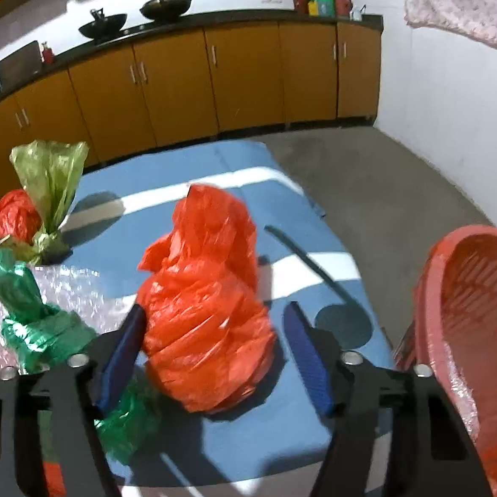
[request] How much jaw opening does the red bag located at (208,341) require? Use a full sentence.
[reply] Side to side, the width of the red bag located at (208,341) is about 5.1 cm.
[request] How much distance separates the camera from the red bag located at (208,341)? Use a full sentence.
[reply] The red bag located at (208,341) has a depth from the camera of 9.9 cm.
